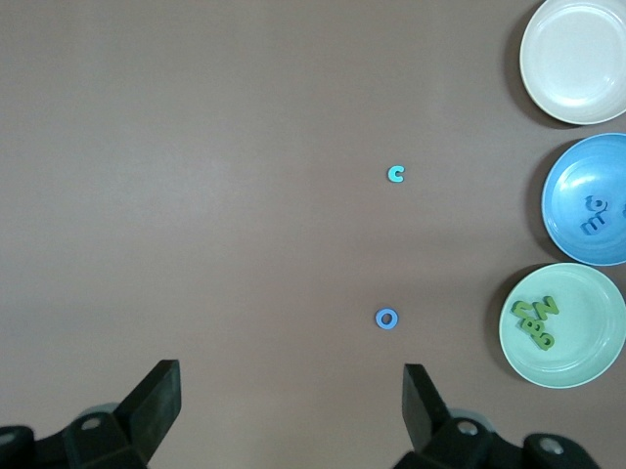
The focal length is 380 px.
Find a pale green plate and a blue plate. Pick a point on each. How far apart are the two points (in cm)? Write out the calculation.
Pale green plate: pixel (588, 329), depth ≈ 59.3 cm
Blue plate: pixel (583, 199), depth ≈ 57.6 cm
Difference across the image ≈ 20.5 cm
Depth difference = 59.3 - 57.6 = 1.7 cm
Total distance = sqrt(difference across the image^2 + depth difference^2) = sqrt(20.5^2 + 1.7^2) = 20.6 cm
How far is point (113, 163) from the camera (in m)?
0.573
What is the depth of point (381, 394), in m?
0.610
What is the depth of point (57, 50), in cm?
55.7
